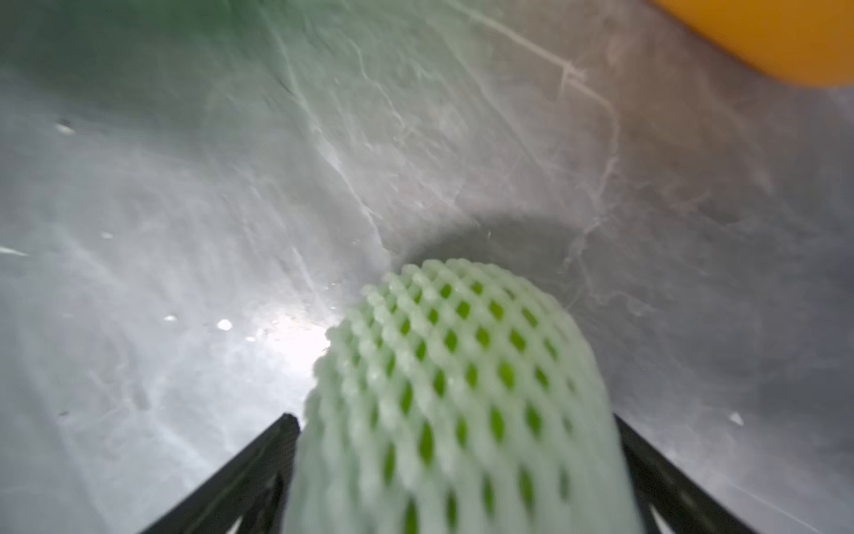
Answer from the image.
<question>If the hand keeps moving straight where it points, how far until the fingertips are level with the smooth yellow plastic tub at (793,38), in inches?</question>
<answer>1.8 in.</answer>
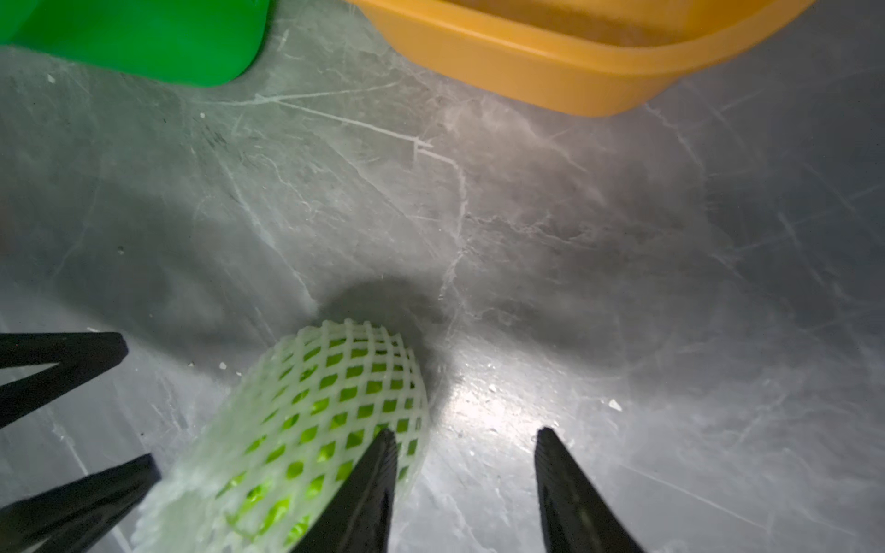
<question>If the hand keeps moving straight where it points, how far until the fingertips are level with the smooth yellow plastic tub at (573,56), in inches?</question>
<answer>1.2 in.</answer>
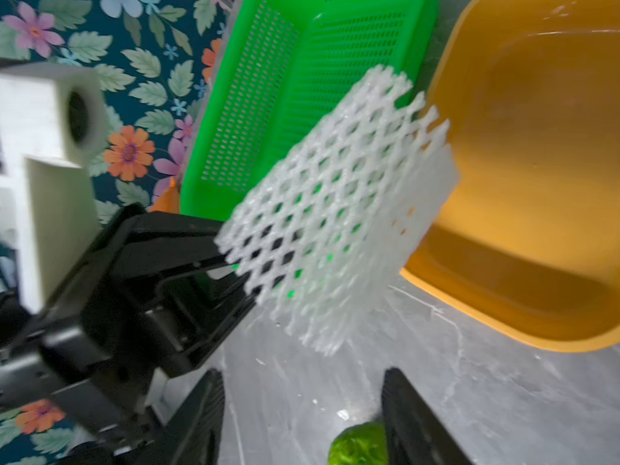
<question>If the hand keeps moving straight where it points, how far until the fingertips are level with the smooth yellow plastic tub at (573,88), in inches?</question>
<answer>8.0 in.</answer>
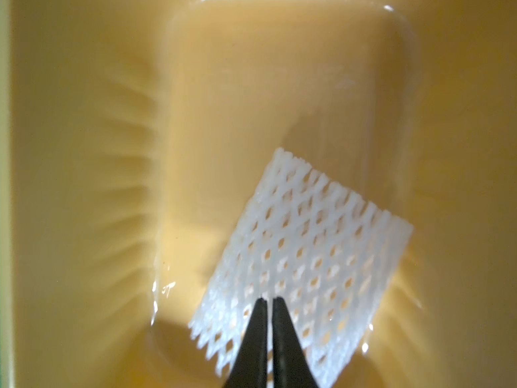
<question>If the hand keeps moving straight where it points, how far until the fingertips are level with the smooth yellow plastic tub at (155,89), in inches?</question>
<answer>2.6 in.</answer>
